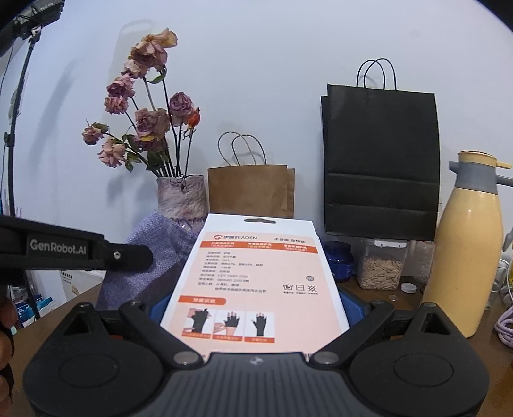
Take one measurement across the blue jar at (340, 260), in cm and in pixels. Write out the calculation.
True size: about 10.1 cm
Opposite edges: (335, 240), (346, 281)
Apparent size = sqrt((346 - 335)^2 + (281 - 240)^2) = 42 px
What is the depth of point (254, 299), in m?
0.113
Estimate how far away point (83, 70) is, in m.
0.658
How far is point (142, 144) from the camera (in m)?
0.439
